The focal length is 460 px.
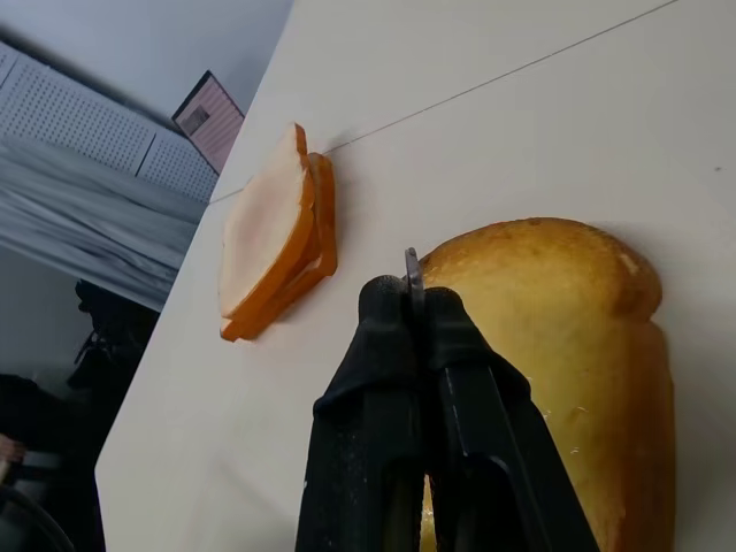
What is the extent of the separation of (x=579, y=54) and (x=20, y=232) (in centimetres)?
141.4

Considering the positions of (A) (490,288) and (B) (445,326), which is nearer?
(B) (445,326)

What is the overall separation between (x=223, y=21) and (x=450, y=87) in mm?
780

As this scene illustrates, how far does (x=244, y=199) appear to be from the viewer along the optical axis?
0.35m

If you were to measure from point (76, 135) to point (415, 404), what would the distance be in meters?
1.54

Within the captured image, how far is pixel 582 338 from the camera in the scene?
0.12 meters

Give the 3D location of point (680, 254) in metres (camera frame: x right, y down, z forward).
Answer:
(0.088, -0.006, 0.124)

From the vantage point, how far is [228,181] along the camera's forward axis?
23.71 inches

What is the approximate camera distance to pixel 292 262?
265mm

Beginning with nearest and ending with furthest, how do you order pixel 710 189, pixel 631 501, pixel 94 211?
pixel 631 501 → pixel 710 189 → pixel 94 211

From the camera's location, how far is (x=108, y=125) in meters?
1.33

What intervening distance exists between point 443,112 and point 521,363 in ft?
0.55

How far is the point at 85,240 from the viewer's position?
127.0cm

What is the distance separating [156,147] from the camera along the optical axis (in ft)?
4.60

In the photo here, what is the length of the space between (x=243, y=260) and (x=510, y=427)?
263mm

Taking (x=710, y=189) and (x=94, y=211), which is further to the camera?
(x=94, y=211)

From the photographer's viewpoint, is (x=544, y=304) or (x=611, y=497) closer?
(x=611, y=497)

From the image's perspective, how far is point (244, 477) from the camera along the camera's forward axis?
0.27 meters

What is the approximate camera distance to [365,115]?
1.079ft

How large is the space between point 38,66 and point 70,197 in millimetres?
373

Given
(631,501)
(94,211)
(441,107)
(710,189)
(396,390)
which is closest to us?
(396,390)

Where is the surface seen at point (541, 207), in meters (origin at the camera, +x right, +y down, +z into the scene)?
(0.066, -0.026, 0.168)

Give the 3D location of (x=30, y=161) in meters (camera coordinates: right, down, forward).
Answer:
(-0.904, -0.315, 1.212)
